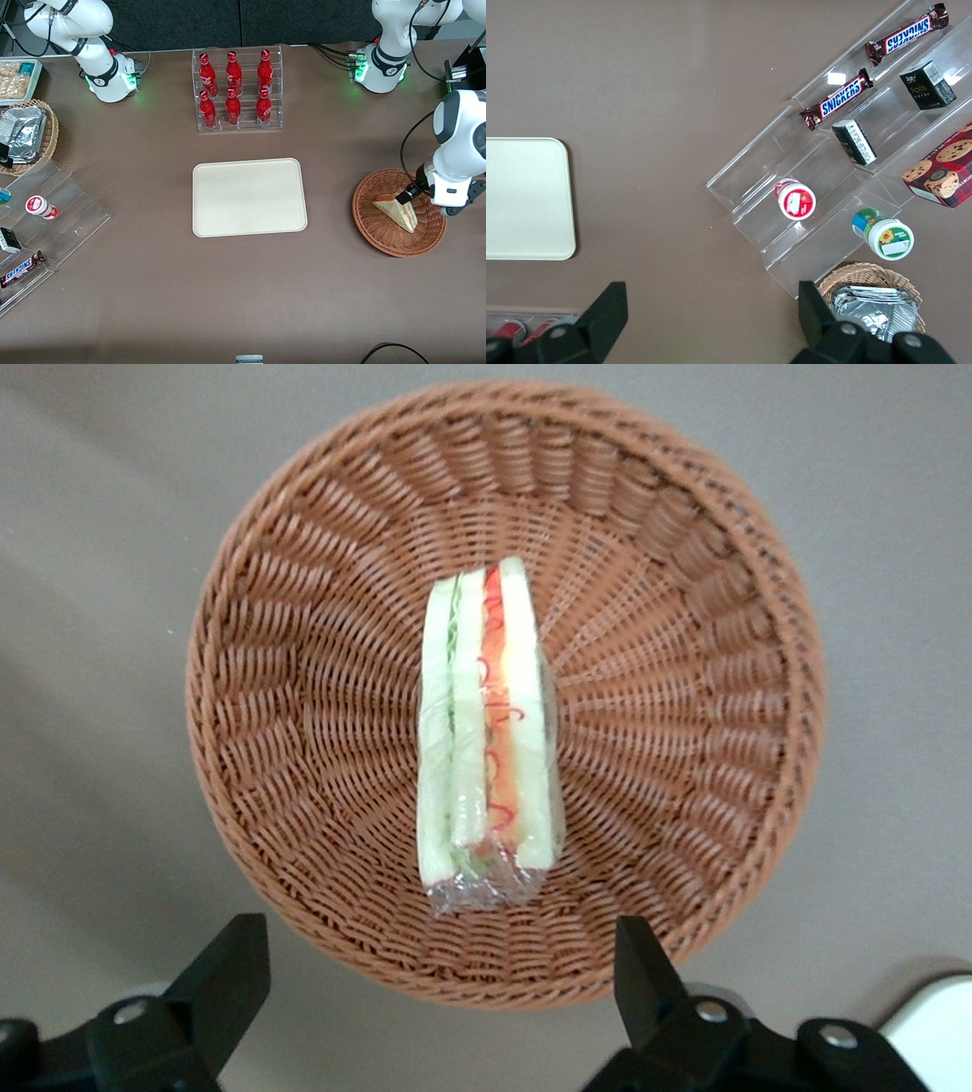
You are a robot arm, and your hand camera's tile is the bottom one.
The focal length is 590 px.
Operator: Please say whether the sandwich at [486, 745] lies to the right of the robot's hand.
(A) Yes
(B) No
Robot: (A) Yes
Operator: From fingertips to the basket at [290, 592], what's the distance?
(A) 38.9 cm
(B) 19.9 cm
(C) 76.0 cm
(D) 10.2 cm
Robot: (B) 19.9 cm
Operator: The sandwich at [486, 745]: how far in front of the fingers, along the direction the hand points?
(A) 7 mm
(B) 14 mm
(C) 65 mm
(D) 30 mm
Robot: (C) 65 mm
